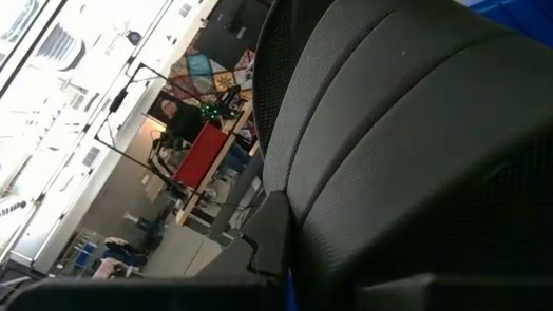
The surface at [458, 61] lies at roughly seven centimetres from the camera.
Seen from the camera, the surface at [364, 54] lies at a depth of eight centimetres.
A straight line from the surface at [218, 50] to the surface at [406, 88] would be three hundred twenty-seven centimetres long.
